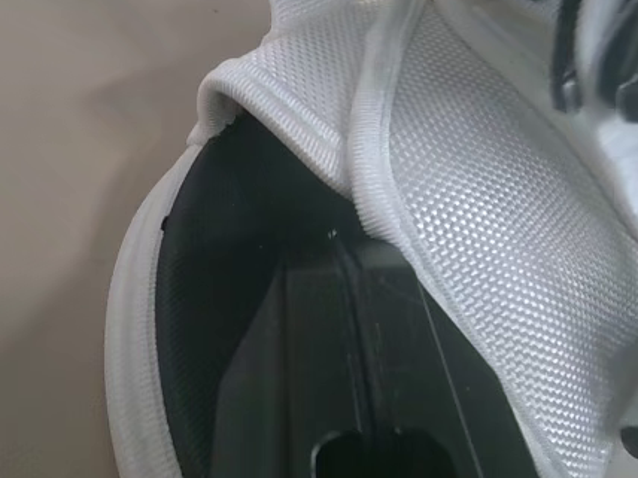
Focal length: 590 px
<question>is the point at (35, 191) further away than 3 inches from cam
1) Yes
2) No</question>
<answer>1)</answer>
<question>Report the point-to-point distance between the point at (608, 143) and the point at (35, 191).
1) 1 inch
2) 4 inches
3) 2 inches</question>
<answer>2)</answer>
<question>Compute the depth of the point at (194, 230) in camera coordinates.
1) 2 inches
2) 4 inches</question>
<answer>2)</answer>
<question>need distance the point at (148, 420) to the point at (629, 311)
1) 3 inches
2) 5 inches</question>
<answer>1)</answer>
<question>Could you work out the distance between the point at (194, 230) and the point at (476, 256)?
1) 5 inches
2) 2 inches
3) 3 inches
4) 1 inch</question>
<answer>2)</answer>
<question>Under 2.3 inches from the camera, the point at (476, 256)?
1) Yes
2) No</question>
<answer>2)</answer>
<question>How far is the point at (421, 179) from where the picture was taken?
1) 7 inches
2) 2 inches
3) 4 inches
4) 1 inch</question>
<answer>3)</answer>
